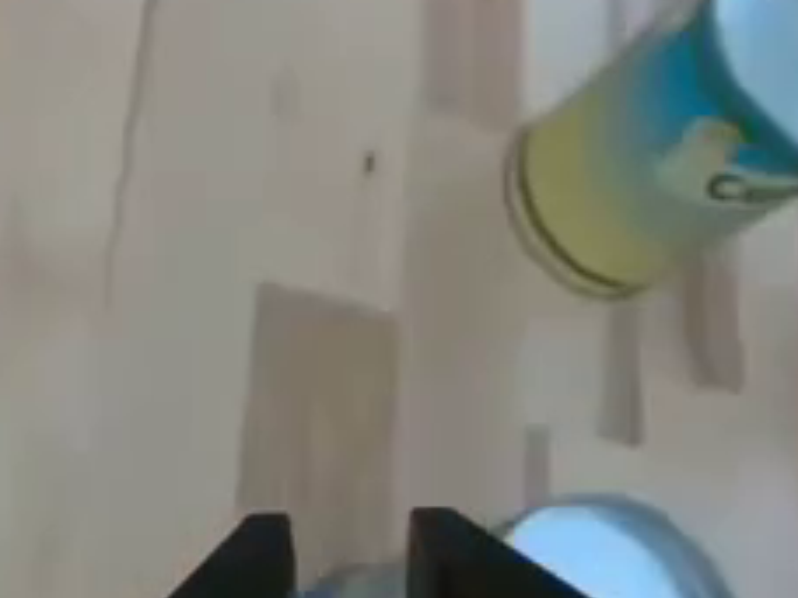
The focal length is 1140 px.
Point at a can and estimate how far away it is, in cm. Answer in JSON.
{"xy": [743, 106], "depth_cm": 28.7}
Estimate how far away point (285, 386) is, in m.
0.327
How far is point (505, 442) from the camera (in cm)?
34.7
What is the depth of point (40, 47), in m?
0.330
